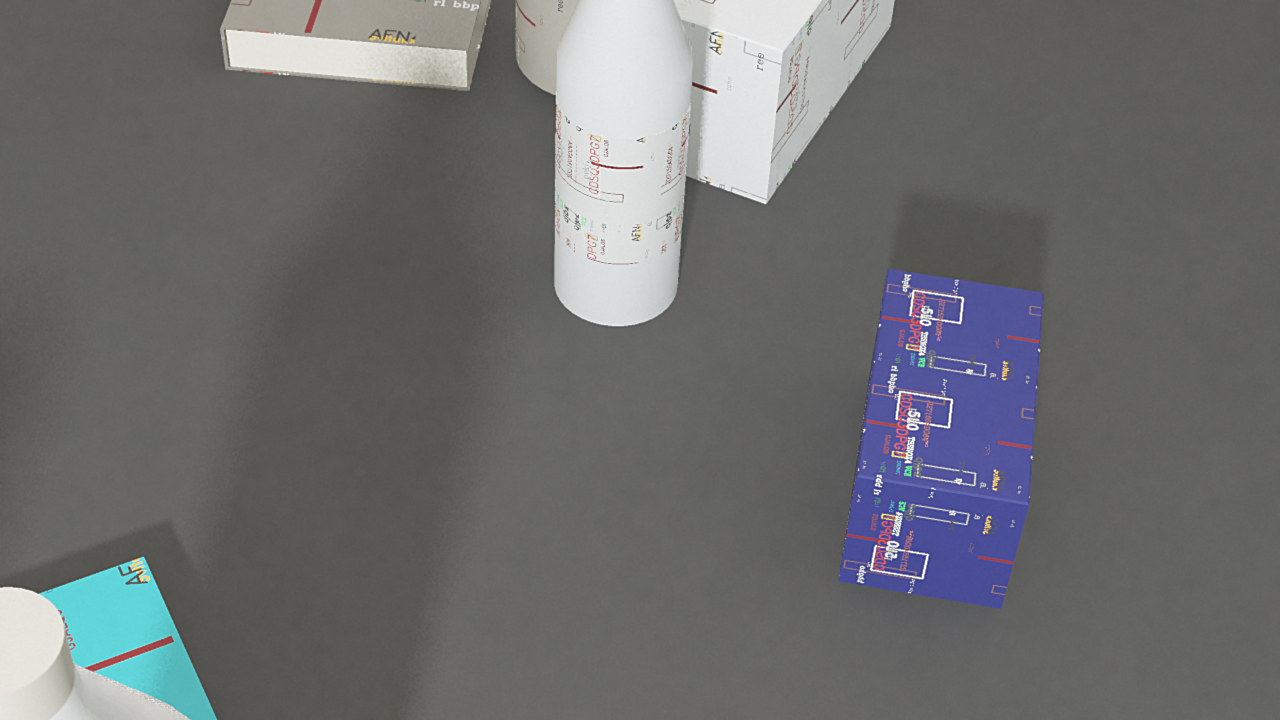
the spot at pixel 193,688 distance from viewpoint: 792 millimetres.
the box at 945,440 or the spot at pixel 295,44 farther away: The spot at pixel 295,44.
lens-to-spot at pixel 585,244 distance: 941 millimetres.
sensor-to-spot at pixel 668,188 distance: 923 millimetres.
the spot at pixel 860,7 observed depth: 1071 millimetres.
